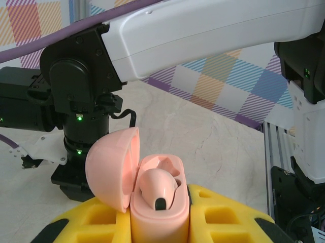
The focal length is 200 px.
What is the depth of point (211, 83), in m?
0.686
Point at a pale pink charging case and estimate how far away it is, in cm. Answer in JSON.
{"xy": [158, 215], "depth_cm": 5.9}
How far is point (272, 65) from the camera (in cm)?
58.8
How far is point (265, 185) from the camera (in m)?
0.467
